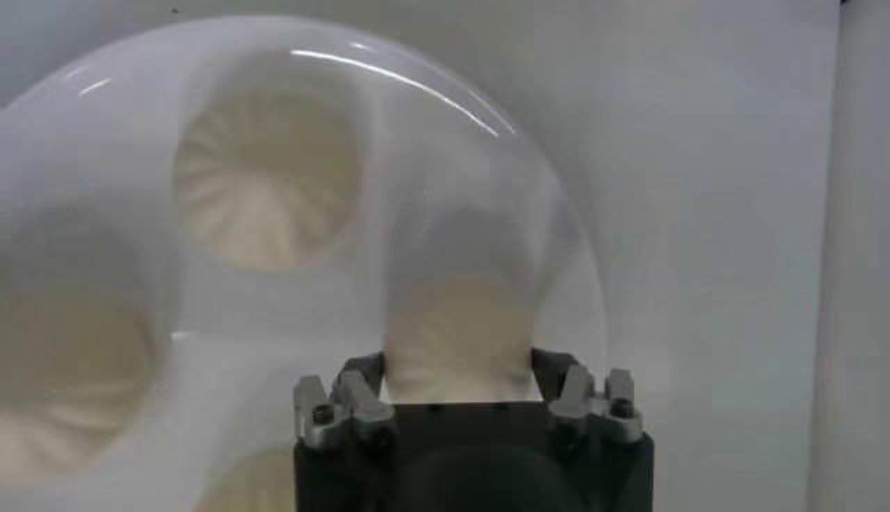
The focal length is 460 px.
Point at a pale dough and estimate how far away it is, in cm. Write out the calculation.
Position in the image: (267, 157)
Edges: (174, 180), (358, 180)
Size in pixels = 358 - 174 = 184 px
Actual size ≈ 7.7 cm
Depth = focal length * actual size / size in pixels = 460 * 7.7 / 184 = 19.2 cm
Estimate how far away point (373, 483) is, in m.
0.131
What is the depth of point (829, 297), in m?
0.305
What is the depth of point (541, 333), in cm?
25.0
